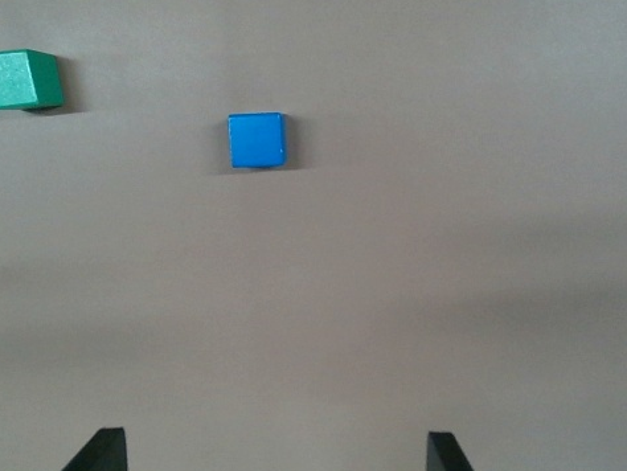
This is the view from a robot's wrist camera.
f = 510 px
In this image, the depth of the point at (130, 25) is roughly 51.8 cm.
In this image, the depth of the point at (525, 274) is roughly 56.3 cm.
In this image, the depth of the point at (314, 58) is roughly 52.0 cm.
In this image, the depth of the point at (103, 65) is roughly 52.7 cm.
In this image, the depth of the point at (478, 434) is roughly 60.7 cm.
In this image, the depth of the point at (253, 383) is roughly 60.0 cm.
